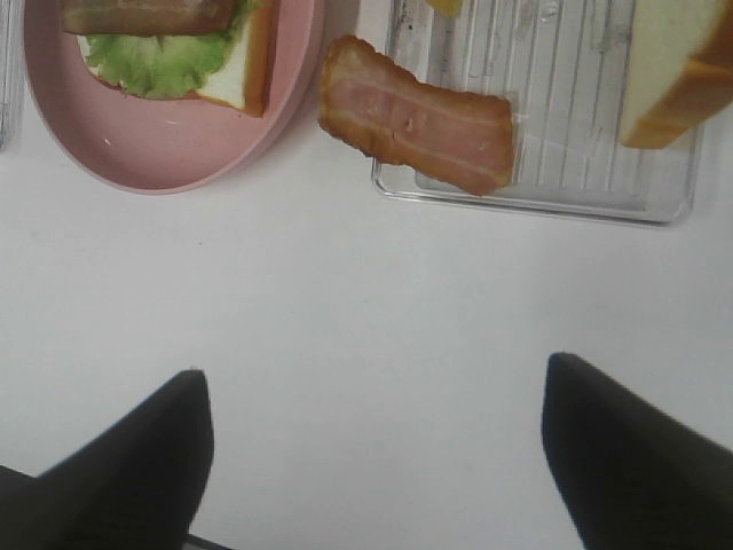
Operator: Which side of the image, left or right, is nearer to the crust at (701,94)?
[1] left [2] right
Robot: [2]
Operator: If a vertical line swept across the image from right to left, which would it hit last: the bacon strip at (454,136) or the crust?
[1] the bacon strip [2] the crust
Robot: [1]
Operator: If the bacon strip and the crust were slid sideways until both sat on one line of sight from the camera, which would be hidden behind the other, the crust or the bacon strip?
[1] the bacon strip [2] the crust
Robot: [1]
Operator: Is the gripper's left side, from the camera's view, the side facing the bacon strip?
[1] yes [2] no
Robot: [2]
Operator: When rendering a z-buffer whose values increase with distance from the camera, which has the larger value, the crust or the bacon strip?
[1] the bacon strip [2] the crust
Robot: [1]
